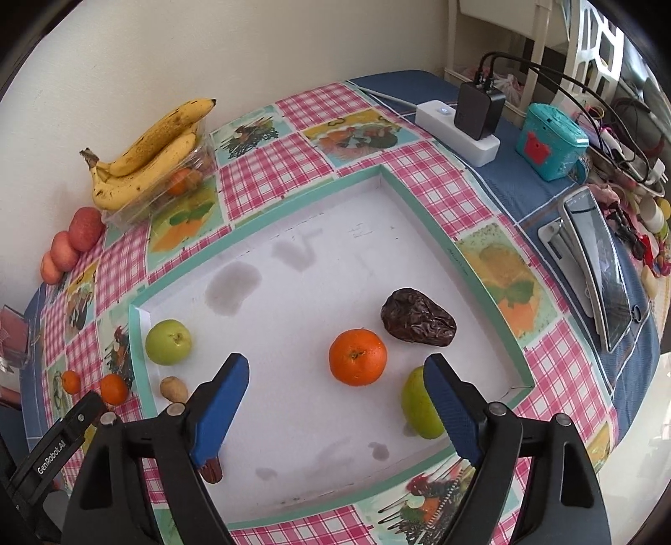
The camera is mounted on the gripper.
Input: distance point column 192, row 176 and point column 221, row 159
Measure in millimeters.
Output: ~66 mm
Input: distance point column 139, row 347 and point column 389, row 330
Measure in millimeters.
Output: ~232 mm
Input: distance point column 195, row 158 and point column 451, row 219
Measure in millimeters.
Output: ~291 mm
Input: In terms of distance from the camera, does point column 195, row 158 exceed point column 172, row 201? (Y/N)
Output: N
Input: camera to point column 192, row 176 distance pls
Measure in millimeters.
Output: ~270 mm
